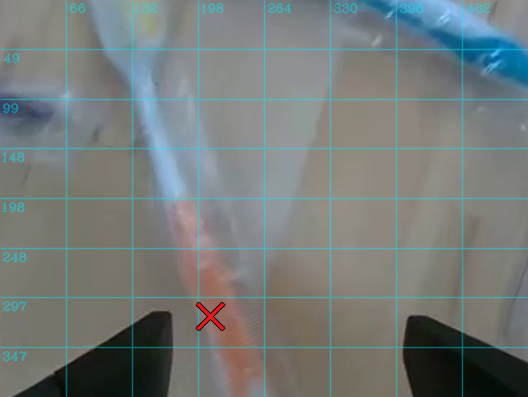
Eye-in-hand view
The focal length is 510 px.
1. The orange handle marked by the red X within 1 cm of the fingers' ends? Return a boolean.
false
